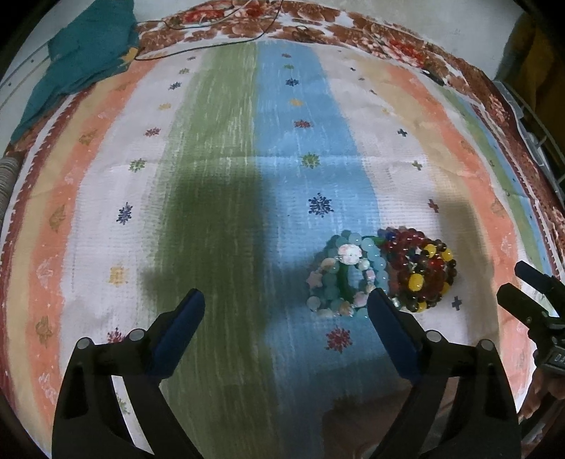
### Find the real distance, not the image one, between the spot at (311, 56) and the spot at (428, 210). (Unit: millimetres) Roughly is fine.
381 mm

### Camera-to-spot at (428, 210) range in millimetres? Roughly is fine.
208 mm

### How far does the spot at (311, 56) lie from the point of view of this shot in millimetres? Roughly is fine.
338 mm

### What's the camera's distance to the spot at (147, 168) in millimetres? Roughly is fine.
187 mm

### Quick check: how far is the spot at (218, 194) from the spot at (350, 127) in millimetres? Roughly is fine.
183 mm

